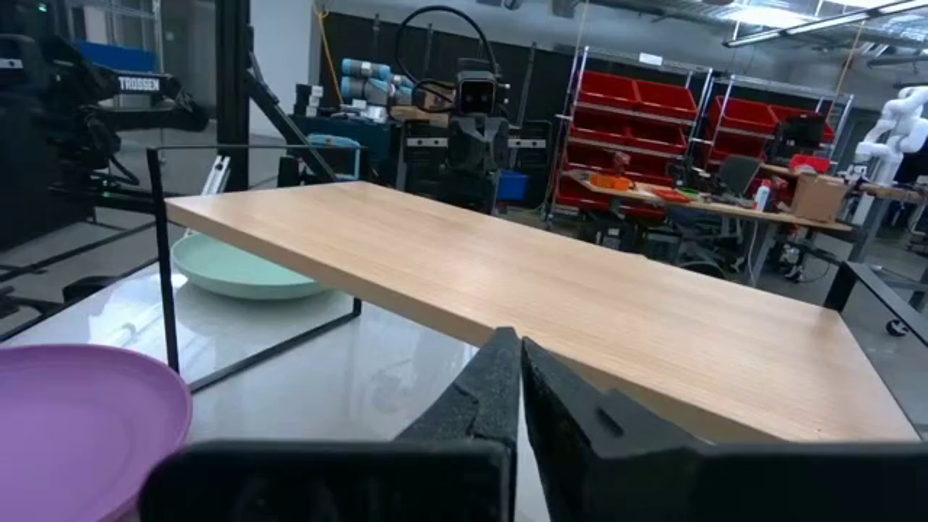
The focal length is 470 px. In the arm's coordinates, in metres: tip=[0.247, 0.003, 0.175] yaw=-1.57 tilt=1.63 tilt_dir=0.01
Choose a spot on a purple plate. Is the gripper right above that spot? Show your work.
Purple plate: pixel (94, 400)
Where the gripper would land: (487, 476)
Gap right in the picture ~ -0.238 m
Gap up in the picture ~ 0.167 m
Picture right, in the arm's axes = (cos(yaw), sin(yaw)) = (cos(-1.57), sin(-1.57)) = (0.001, -1.000)
Picture up, in the arm's axes = (-sin(yaw), cos(yaw)) = (1.000, 0.001)
Move = gap right * picture right + gap up * picture up = -0.238 * (0.001, -1.000) + 0.167 * (1.000, 0.001) = (0.167, 0.238) m
New position = tip + move = (0.247, 0.003) + (0.167, 0.238) = (0.414, 0.241) m
Distance to move = sqrt(0.167**2 + 0.238**2) = 0.291 m
Lined up (within 0.02 m)? 0.291 >= 0.02, so no
